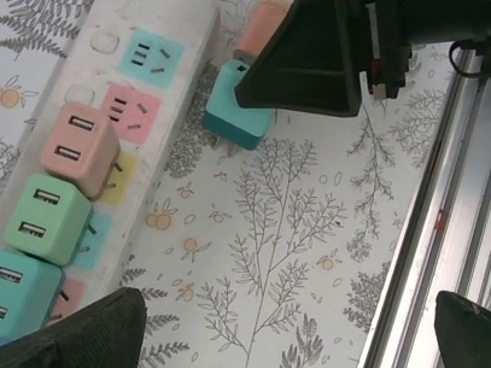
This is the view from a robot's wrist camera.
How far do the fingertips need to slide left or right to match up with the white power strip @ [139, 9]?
left by 0.101 metres
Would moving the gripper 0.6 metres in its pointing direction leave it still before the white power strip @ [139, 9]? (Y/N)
N
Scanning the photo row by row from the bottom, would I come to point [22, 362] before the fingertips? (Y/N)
Y
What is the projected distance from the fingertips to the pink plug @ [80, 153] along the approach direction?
about 0.109 metres
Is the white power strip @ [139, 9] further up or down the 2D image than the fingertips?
up
